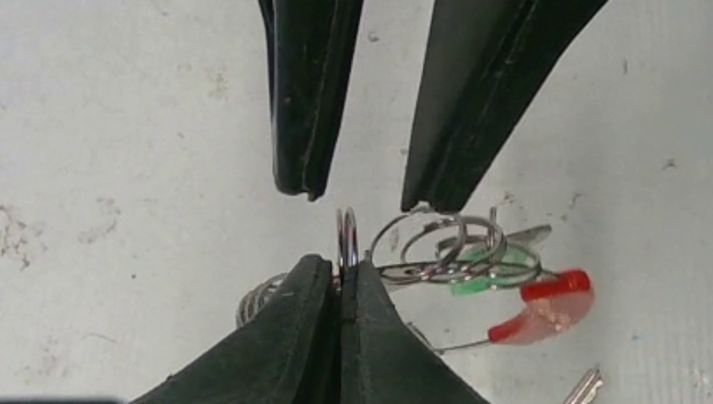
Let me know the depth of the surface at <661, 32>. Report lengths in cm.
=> 34.6 centimeters.
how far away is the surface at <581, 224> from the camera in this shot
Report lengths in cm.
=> 32.9 centimeters.
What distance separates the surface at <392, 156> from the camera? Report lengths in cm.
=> 35.4 centimeters.
